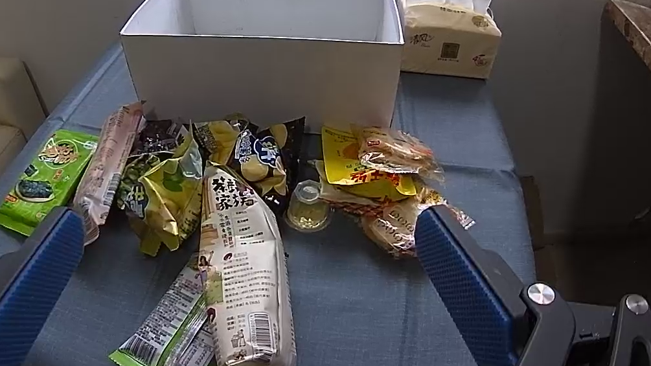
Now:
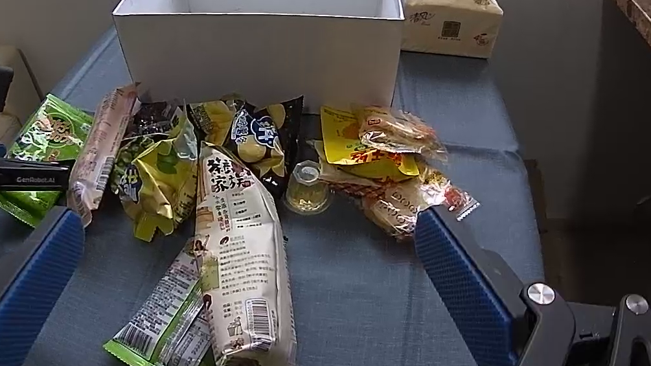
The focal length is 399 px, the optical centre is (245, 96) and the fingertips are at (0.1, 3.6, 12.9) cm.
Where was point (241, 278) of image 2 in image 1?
[244, 293]
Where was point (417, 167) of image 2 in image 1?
[414, 187]
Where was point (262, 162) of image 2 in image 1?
[264, 181]
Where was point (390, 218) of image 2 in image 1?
[387, 236]
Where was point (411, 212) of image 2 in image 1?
[408, 231]
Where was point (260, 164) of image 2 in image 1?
[262, 182]
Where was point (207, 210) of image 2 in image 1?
[212, 227]
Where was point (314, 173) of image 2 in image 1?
[315, 192]
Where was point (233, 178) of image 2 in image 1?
[237, 197]
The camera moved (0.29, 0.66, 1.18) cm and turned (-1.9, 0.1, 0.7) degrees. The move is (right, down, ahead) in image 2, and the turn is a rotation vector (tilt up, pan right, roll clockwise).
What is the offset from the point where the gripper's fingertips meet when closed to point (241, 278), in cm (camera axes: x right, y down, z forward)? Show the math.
In image 1: (244, 293)
Lens distortion: too large to triangulate
Depth by eye ~ 23.2 cm
Right of the camera ~ -0.3 cm
Down from the camera ~ 11.4 cm
Offset = (right, down, depth) - fingertips = (-0.3, 11.4, 23.2) - (0.1, 3.6, 12.9) = (-0.4, 7.8, 10.3) cm
Would the fingertips close on that exact spot? no
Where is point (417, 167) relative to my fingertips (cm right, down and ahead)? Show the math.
In image 1: (414, 187)
Lens distortion: too large to triangulate
Depth by eye ~ 31.0 cm
Right of the camera ~ 14.4 cm
Down from the camera ~ 6.0 cm
Offset = (right, down, depth) - fingertips = (14.4, 6.0, 31.0) - (0.1, 3.6, 12.9) = (14.3, 2.4, 18.1) cm
Would the fingertips close on that exact spot? no
